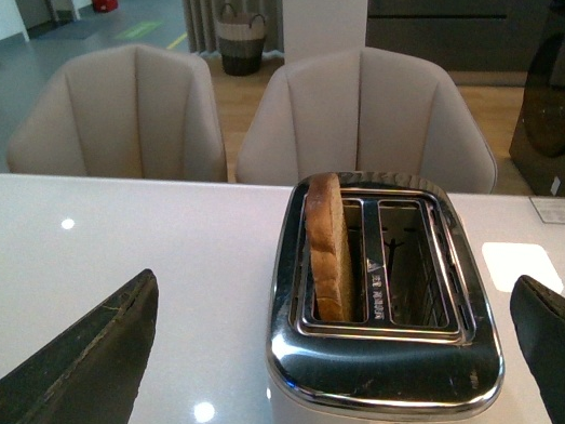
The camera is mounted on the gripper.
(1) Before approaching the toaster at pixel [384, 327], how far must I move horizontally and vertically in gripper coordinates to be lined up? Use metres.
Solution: It's 0.05 m right and 0.15 m down.
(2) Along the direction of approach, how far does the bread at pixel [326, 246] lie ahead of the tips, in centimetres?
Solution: That'd be 17 cm.
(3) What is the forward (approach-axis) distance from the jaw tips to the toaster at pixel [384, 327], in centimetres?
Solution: Around 12 cm forward.
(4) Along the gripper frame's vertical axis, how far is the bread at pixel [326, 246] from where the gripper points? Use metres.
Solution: The gripper should go 0.12 m down.
